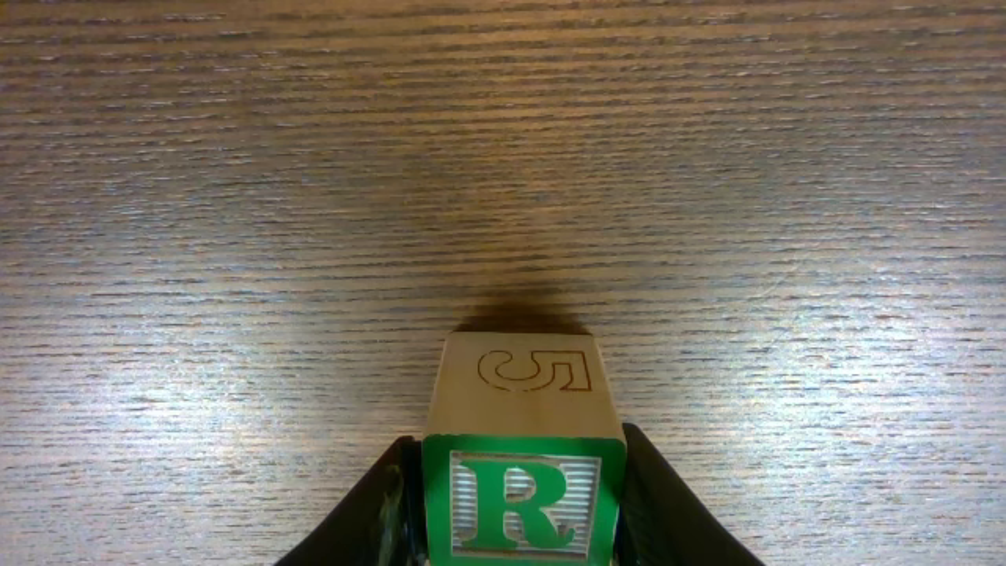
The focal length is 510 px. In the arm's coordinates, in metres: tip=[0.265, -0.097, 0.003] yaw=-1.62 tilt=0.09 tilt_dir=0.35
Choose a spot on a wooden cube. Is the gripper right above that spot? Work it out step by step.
Wooden cube: at (525, 439)
Where the gripper would land: (497, 465)
Gap right in the picture ~ 0.005 m
Gap up in the picture ~ 0.019 m
Picture right, in the arm's axes = (cos(yaw), sin(yaw)) = (cos(-1.62), sin(-1.62)) = (-0.049, -0.999)
Picture up, in the arm's axes = (-sin(yaw), cos(yaw)) = (0.999, -0.049)
Move = gap right * picture right + gap up * picture up = 0.005 * (-0.049, -0.999) + 0.019 * (0.999, -0.049) = (0.019, -0.006) m
New position = tip + move = (0.265, -0.097) + (0.019, -0.006) = (0.284, -0.103) m
Length of the move = sqrt(0.019**2 + (-0.006)**2) = 0.01992 m
Lined up (within 0.02 m)? 0.01992 < 0.02, so yes
